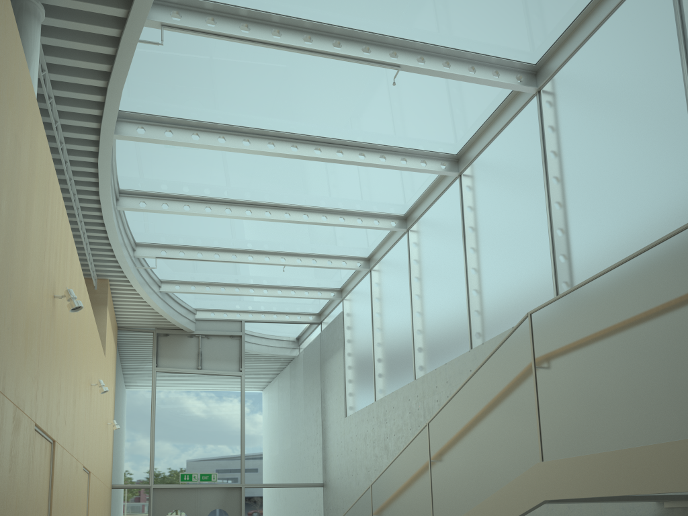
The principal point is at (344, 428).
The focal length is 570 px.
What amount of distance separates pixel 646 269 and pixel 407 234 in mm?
7007

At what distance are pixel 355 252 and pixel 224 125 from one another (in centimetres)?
431

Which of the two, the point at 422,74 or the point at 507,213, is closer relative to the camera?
the point at 422,74

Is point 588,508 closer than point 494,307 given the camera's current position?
Yes

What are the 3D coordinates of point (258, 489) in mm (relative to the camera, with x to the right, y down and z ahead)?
(-1974, 1396, 13155)

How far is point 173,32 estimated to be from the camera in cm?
536

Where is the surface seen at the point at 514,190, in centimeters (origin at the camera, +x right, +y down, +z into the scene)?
(200, -280, 669)

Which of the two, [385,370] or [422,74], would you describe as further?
[385,370]

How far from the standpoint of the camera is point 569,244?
5.78 meters

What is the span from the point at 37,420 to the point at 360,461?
7.67 m

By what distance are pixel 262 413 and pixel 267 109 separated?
7.74 metres

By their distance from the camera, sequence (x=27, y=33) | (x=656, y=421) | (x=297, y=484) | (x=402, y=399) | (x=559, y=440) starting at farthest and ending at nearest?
(x=297, y=484), (x=402, y=399), (x=27, y=33), (x=559, y=440), (x=656, y=421)

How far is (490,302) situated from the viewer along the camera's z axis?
7.12 metres

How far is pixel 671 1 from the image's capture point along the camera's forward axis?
469cm

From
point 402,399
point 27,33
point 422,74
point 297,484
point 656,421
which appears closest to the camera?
point 656,421

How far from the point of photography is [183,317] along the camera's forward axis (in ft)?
41.7

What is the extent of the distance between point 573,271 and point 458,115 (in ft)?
8.95

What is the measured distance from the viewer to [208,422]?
13036 mm

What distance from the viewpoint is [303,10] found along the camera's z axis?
5240 millimetres

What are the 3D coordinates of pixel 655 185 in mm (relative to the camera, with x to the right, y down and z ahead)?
(2616, -2042, 4795)

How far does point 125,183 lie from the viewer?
785 cm

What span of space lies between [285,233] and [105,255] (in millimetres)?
2927

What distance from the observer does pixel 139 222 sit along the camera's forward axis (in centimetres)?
898
